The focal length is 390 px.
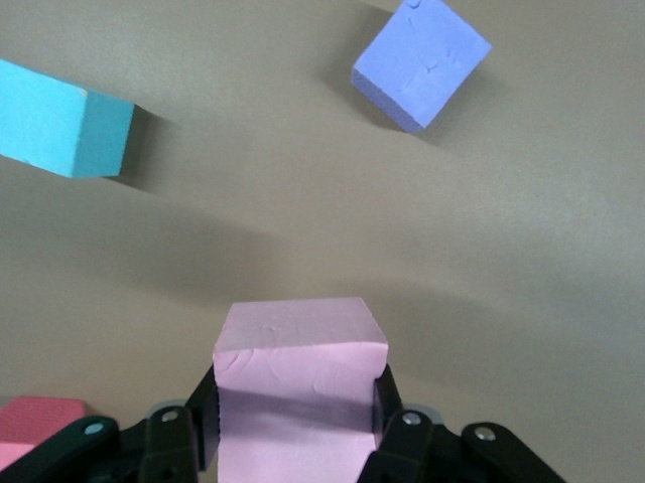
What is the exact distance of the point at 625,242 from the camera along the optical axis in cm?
31.8

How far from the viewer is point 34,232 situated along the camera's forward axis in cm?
32.6

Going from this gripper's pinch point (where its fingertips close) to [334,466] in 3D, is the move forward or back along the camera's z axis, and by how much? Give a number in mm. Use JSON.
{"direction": "back", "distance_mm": 18}

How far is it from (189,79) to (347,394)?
0.265 metres

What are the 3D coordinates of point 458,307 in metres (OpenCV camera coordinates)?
(0.113, 0.053, 0.332)

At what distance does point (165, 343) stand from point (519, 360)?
313 millimetres

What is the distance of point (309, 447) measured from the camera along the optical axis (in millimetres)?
143

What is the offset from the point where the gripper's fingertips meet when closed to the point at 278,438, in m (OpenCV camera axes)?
(-0.007, 0.008, -0.023)

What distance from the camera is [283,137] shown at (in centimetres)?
30.6

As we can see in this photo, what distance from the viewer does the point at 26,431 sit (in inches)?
12.48

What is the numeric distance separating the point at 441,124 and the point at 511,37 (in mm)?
79

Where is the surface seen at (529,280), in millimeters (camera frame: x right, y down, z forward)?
(171, 29, 326)

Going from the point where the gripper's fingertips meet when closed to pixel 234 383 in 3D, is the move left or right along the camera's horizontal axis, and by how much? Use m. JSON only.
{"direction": "left", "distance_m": 0.021}

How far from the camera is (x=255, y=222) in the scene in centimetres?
32.0

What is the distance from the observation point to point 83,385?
0.355m

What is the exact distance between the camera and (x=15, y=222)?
1.065 ft

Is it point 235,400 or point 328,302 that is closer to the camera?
point 235,400

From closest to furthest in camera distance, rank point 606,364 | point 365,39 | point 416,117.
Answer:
1. point 416,117
2. point 365,39
3. point 606,364

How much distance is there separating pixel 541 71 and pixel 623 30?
62 mm

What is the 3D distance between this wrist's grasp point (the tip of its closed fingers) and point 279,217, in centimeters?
17.9

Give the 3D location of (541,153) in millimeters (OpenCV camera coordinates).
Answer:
(170, -73, 304)

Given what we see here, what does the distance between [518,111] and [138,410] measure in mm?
416

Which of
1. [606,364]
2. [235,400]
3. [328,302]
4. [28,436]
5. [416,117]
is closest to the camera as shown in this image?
[235,400]

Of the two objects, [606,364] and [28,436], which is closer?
[28,436]

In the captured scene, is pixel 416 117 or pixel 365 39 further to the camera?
pixel 365 39

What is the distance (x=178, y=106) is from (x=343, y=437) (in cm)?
26.8

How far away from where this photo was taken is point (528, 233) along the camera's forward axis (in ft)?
1.043
